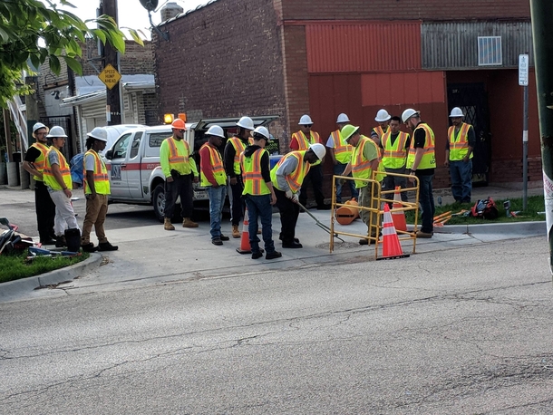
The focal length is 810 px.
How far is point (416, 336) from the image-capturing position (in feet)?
22.0

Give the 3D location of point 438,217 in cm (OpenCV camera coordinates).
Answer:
(279, 16, 1388)

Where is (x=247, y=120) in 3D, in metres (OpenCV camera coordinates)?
(-0.48, -1.42, 13.23)

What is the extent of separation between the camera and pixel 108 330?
7.60m

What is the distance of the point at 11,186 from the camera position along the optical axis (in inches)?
1192

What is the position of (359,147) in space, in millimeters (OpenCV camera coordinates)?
(1252, -910, 12172)

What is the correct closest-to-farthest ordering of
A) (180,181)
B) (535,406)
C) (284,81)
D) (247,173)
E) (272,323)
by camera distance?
(535,406) → (272,323) → (247,173) → (180,181) → (284,81)

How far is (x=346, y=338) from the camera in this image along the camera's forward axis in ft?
22.3

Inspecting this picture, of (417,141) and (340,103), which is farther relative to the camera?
(340,103)

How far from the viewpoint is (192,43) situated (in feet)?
70.5

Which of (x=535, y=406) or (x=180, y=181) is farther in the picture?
(x=180, y=181)

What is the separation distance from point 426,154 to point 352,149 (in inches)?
163

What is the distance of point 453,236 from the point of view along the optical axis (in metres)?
13.0

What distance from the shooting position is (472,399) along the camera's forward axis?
5.24 meters

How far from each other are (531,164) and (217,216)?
10.0 m

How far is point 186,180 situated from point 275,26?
16.3ft

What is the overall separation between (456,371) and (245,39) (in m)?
14.3

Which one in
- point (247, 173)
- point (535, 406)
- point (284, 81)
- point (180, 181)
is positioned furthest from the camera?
point (284, 81)

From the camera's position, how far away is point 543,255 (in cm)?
1055

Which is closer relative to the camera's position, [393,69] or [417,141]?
[417,141]

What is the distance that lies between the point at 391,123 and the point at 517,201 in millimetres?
3223

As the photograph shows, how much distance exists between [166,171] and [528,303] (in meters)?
8.02

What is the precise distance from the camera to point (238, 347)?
6688mm
